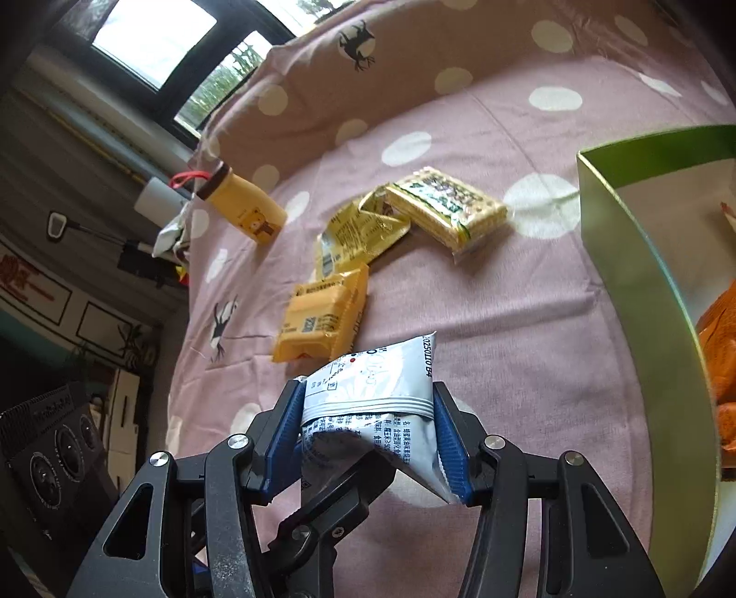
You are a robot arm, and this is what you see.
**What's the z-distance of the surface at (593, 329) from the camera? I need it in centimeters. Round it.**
12 centimeters

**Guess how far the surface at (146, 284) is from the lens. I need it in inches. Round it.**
61 inches

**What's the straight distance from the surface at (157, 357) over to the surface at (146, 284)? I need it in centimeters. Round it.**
59 centimeters

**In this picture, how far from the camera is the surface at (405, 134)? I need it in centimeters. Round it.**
32 centimeters

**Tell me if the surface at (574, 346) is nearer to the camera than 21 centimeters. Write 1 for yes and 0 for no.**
1

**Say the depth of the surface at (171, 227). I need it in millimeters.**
633 millimeters

